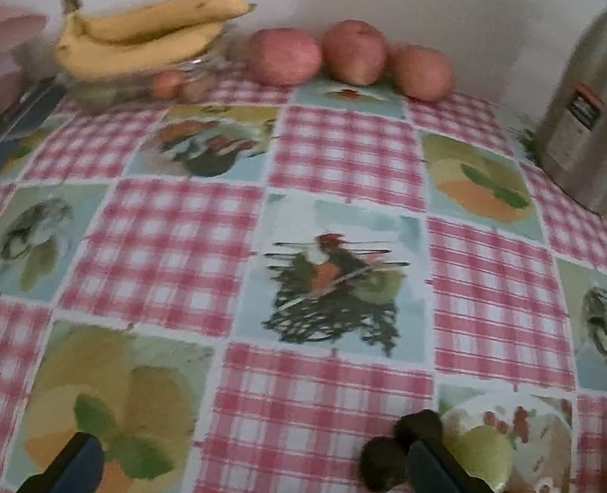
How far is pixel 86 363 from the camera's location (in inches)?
7.18

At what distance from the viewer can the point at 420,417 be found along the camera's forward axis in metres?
0.17

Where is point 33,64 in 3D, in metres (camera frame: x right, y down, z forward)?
(-0.390, -0.316, 0.408)

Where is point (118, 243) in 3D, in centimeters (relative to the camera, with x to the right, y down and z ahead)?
(-12.9, -0.7, 23.7)

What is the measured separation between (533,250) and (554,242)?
0.04 metres

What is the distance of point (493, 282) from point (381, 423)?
0.444 feet

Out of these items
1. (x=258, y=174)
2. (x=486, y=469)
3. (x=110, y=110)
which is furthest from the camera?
(x=110, y=110)

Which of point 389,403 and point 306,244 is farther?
point 306,244

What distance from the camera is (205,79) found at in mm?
344

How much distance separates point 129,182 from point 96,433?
0.646 feet

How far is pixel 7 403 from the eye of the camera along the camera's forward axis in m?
0.16

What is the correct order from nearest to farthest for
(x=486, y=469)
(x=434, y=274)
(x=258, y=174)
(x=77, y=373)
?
(x=486, y=469) < (x=77, y=373) < (x=434, y=274) < (x=258, y=174)

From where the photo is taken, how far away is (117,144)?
0.30 meters

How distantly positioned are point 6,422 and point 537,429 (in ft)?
1.11

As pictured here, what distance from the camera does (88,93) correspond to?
1.066ft

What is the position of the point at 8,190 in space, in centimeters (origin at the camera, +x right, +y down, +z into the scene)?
(-28.0, -7.4, 27.3)

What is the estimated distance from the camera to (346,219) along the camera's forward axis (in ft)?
0.86

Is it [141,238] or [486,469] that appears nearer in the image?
[486,469]

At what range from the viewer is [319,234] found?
0.824ft

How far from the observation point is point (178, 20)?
1.052ft

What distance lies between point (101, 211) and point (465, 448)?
0.29 meters

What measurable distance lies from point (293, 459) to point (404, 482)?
0.204 feet
